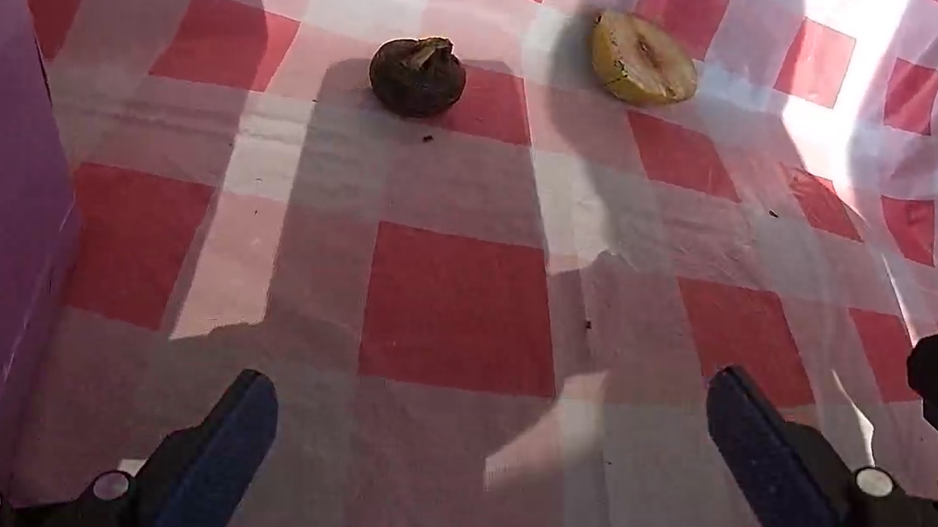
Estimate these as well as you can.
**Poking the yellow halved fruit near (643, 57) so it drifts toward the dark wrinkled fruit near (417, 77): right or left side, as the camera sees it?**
right

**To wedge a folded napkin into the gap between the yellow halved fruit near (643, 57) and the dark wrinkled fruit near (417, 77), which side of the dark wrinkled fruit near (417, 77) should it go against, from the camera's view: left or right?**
right

